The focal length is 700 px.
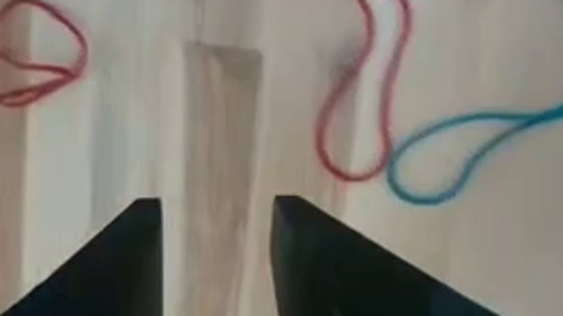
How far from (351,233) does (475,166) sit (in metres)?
0.206

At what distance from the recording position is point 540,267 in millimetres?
290

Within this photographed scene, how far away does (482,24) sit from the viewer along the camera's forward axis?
11.00 inches

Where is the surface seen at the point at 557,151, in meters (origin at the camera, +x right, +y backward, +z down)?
(0.101, -0.280, -0.003)

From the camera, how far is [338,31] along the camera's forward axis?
11.73 inches

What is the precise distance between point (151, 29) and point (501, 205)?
17.0cm

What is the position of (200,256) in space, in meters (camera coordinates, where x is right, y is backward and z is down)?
(-0.040, -0.341, 0.048)

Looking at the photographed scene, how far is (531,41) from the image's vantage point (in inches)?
10.84

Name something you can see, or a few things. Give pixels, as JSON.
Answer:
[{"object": "long red band", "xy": [374, 20]}]

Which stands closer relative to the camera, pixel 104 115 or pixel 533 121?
pixel 533 121

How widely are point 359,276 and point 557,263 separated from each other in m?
0.228

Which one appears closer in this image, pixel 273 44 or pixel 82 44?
pixel 273 44

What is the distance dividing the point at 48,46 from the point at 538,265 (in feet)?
0.809

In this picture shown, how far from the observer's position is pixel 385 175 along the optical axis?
0.303 metres

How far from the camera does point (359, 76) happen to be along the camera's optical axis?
0.979 feet

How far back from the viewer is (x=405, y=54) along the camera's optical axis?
0.954 feet

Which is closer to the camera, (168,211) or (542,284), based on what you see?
(542,284)

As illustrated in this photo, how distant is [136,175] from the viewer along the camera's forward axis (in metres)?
0.345
